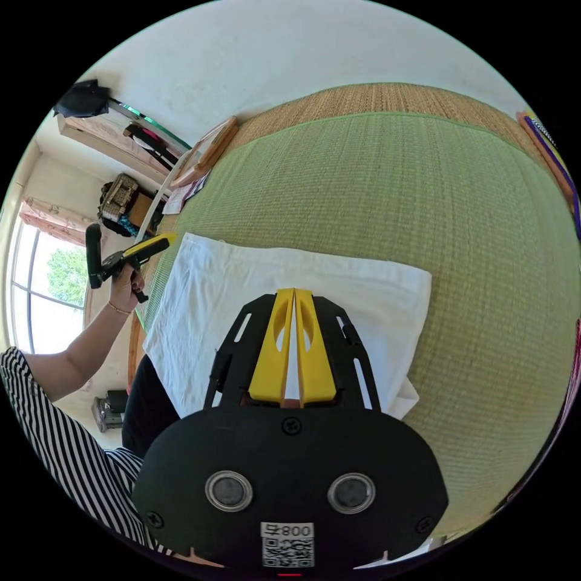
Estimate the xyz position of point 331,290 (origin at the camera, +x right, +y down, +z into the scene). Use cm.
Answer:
(4.7, -0.6, 20.3)

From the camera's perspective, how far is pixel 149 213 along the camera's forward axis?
0.694 metres

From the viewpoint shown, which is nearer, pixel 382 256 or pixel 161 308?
pixel 382 256

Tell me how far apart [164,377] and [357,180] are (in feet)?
2.011

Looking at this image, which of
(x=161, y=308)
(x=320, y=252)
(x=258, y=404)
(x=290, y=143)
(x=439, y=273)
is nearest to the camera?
(x=258, y=404)

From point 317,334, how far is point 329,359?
0.050 ft

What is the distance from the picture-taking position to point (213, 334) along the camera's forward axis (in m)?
0.290

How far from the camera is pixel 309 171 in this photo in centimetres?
27.4

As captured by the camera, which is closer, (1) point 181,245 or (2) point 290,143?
(2) point 290,143

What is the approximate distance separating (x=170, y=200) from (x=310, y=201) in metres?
0.925

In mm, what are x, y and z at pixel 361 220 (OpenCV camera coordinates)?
(95, -102, 208)

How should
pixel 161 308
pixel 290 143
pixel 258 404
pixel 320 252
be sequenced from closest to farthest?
pixel 258 404, pixel 320 252, pixel 290 143, pixel 161 308

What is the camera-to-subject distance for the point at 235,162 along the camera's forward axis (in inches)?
17.68

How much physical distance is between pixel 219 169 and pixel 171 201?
1.363 feet

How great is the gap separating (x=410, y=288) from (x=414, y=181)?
6.65 inches

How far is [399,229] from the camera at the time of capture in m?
0.180

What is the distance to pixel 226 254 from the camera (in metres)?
0.326

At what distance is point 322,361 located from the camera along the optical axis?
7.2 centimetres

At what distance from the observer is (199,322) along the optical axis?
12.63 inches

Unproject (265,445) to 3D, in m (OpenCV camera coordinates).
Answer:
(-0.008, 0.045, 0.039)

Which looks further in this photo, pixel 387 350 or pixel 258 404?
pixel 387 350

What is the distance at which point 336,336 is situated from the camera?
0.083m

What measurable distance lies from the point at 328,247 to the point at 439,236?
149 mm
